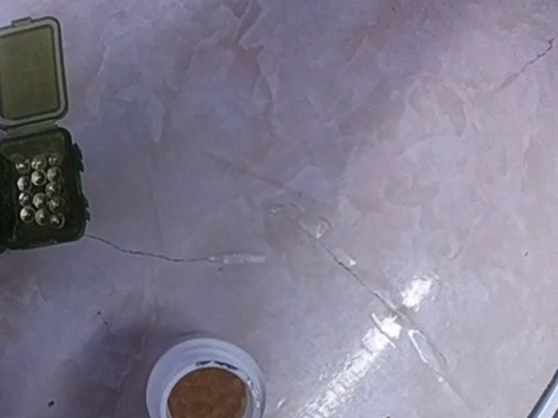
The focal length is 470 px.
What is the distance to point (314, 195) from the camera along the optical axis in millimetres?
183

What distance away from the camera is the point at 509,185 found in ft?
0.669

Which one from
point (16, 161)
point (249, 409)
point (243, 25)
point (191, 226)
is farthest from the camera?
point (243, 25)

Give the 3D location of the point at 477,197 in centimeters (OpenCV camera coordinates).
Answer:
(8.9, -0.5, 19.8)

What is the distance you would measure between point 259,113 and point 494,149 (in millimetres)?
112

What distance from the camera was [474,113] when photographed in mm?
208

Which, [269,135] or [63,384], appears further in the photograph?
[269,135]

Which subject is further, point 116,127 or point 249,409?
point 116,127

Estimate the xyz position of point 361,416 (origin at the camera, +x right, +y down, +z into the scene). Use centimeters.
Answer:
(3.3, 7.9, 16.8)

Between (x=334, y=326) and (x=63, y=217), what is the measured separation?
0.345 ft

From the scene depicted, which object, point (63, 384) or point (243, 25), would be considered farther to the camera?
point (243, 25)

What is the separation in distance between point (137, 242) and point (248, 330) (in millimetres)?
51

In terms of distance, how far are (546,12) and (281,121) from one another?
0.632 ft

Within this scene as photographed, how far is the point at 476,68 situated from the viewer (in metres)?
0.215

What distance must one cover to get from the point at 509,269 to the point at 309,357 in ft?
0.328

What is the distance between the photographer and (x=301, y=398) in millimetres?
165

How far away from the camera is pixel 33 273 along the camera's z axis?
155mm

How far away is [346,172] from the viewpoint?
0.187 m

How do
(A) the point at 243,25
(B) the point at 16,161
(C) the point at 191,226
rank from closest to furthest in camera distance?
(B) the point at 16,161 < (C) the point at 191,226 < (A) the point at 243,25

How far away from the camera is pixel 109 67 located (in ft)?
0.582

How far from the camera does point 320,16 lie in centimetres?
20.2

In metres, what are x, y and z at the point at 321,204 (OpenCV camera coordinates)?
(0.017, -0.002, 0.182)

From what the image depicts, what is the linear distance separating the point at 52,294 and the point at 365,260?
119 millimetres
